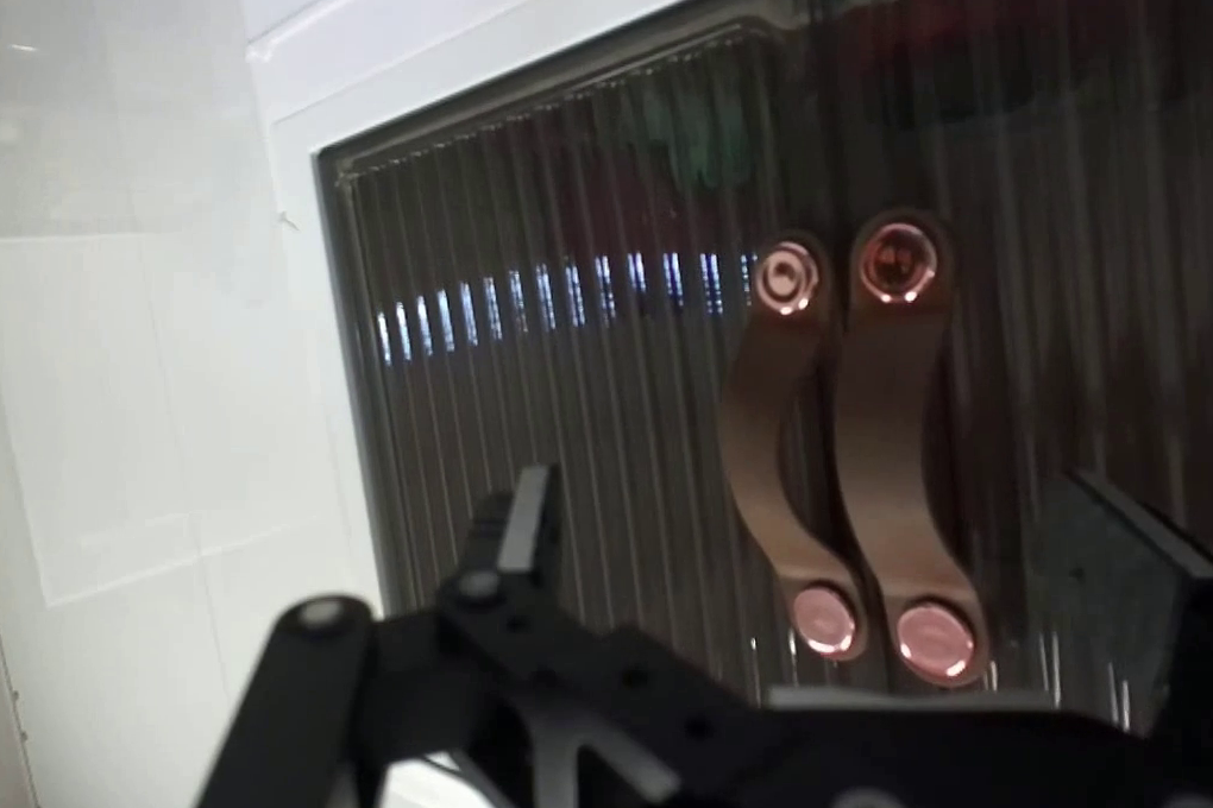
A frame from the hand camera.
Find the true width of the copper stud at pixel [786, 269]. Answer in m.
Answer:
roughly 0.014 m
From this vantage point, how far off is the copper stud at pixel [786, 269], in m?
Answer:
roughly 0.185 m
